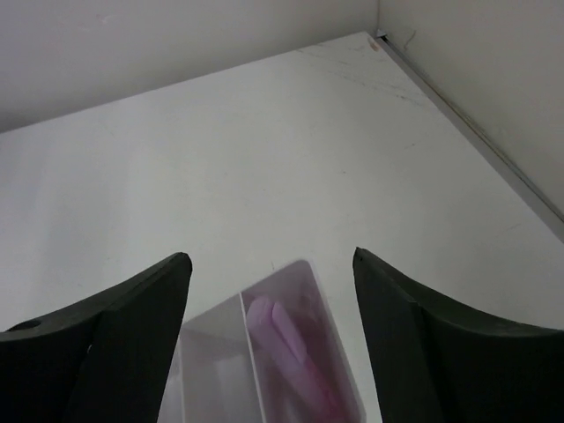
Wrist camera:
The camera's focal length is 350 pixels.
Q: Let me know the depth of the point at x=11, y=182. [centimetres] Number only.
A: 50
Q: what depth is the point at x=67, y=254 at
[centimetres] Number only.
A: 40
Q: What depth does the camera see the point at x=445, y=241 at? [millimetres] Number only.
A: 347
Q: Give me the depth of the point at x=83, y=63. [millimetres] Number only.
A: 563
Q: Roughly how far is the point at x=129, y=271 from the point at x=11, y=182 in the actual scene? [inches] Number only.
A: 11
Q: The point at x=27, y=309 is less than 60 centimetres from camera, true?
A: Yes
